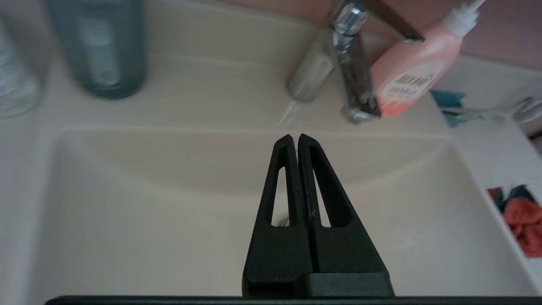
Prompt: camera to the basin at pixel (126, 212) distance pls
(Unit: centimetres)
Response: Estimated at 33.6 centimetres.

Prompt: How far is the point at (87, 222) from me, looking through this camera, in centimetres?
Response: The depth is 28.5 centimetres.

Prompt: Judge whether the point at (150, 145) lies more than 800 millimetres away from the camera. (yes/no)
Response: no

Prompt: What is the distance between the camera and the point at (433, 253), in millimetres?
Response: 463 millimetres.

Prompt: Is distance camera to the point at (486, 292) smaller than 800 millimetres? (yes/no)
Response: yes

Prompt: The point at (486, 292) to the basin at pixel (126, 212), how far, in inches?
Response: Roughly 21.2 inches.

